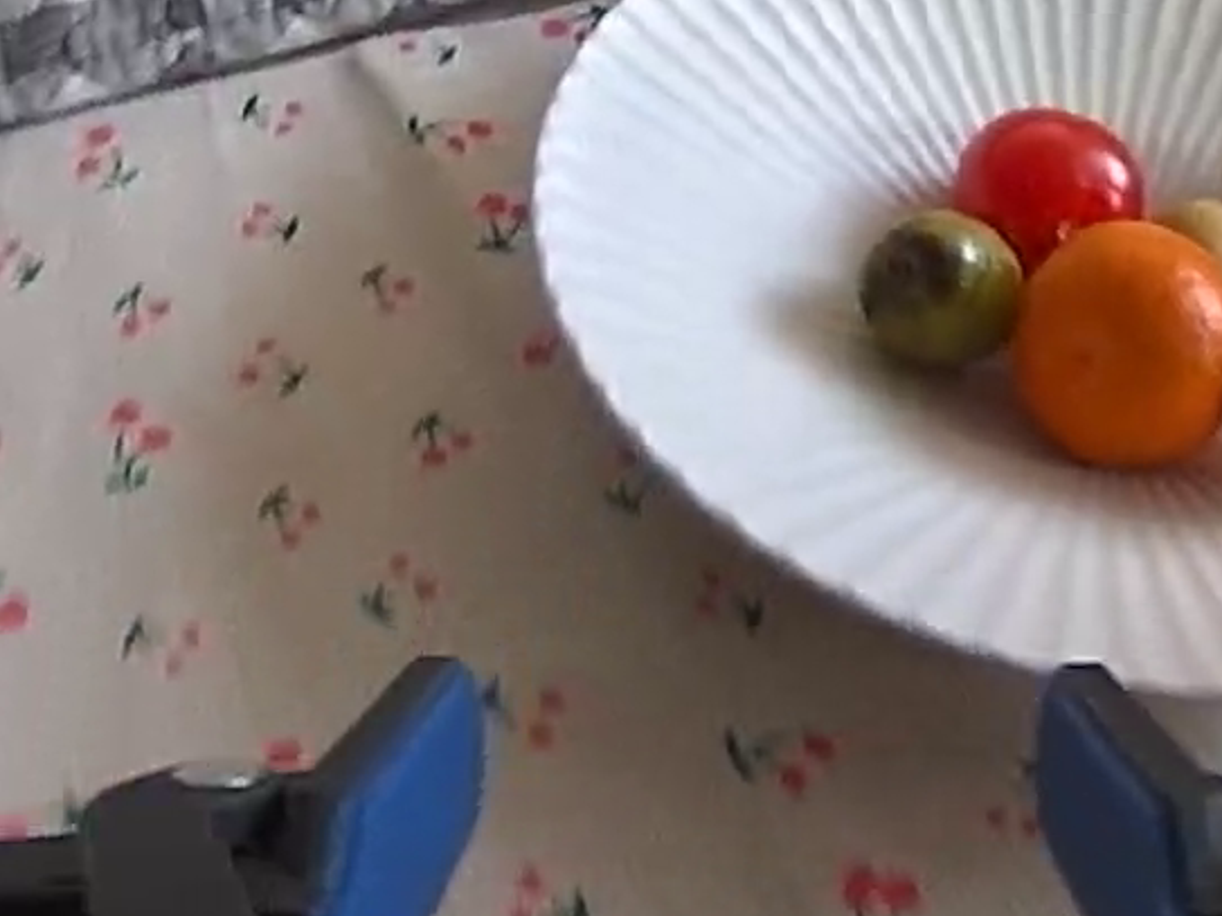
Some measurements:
[request] If someone blew on the green fruit at pixel (939,286) from the side facing the middle of the photo, which way would it drift in the image, left or right?
[A] right [B] left
[reply] [A] right
[request] If x were measured leftward from the right edge, which of the orange at pixel (1126,347) and the image centre would have the higher x, the object or the centre?
[A] the object [B] the centre
[reply] [B] the centre
[request] If the white plate at pixel (802,75) were slid straight up to the top edge of the photo, would it still be in the right half?
[A] yes [B] no
[reply] [A] yes
